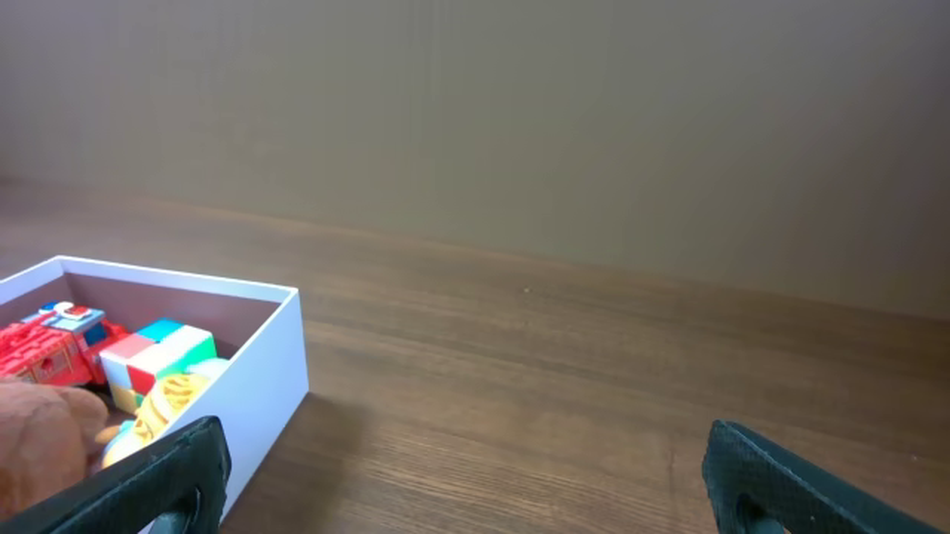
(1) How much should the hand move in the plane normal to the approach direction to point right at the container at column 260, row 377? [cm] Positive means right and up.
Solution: -13.0, -11.4
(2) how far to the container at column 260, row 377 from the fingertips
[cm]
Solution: 24.1
